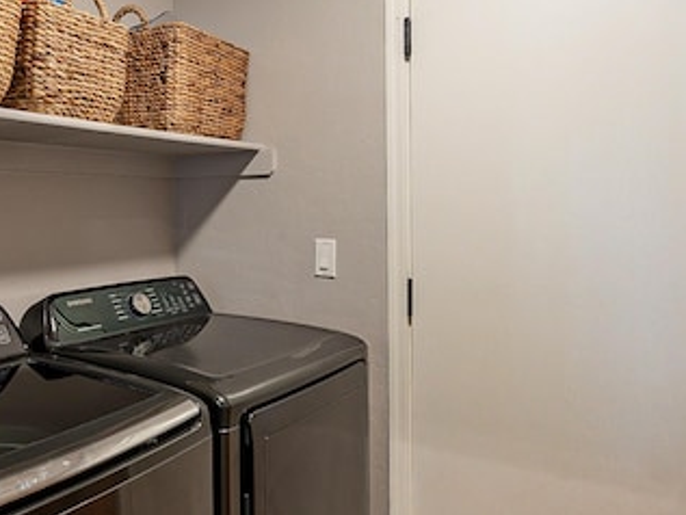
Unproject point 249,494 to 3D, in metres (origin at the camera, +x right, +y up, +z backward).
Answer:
(-0.19, -0.45, -1.30)

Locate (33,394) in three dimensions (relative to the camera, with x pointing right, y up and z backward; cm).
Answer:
(-58, -26, -118)

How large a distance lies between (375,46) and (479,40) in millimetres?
293

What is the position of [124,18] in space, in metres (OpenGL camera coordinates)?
(-0.73, 0.81, -2.08)

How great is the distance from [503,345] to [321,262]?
0.56 metres

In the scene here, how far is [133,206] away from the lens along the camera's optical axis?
83.4 inches

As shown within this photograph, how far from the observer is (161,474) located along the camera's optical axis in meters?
1.10

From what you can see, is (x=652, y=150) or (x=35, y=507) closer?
(x=35, y=507)

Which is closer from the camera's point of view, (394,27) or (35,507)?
(35,507)

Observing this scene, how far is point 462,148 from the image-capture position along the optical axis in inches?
74.1

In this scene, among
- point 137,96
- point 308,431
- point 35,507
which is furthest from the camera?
point 137,96

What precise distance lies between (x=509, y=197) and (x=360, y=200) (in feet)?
1.36

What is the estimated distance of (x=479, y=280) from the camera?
1.89m

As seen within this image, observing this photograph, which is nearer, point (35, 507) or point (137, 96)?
point (35, 507)

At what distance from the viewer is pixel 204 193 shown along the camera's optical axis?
226cm

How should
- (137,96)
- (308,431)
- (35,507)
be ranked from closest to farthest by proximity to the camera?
(35,507) < (308,431) < (137,96)

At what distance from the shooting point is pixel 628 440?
177 centimetres

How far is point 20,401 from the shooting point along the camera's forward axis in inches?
44.9

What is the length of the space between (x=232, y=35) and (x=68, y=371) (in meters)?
1.30

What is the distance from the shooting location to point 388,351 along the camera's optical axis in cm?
200

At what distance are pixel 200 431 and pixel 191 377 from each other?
15 centimetres

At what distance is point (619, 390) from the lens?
5.80 feet

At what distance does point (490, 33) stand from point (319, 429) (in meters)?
1.12
